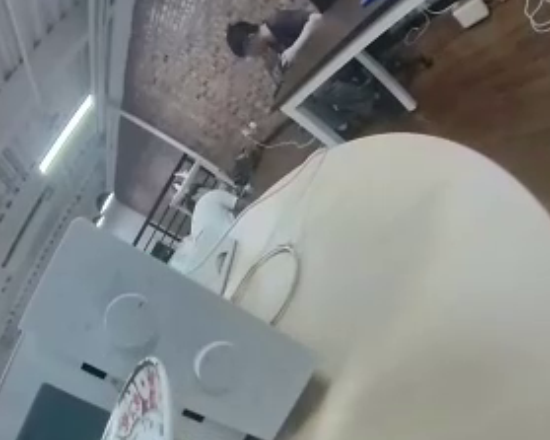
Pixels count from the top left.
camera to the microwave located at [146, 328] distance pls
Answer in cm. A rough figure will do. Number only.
18
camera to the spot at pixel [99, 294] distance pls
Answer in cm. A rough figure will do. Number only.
17
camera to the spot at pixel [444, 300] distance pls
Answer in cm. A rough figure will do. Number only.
22
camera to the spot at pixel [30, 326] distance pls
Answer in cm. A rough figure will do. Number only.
14
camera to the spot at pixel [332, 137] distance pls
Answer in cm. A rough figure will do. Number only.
134
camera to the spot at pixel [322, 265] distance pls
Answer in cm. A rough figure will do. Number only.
38
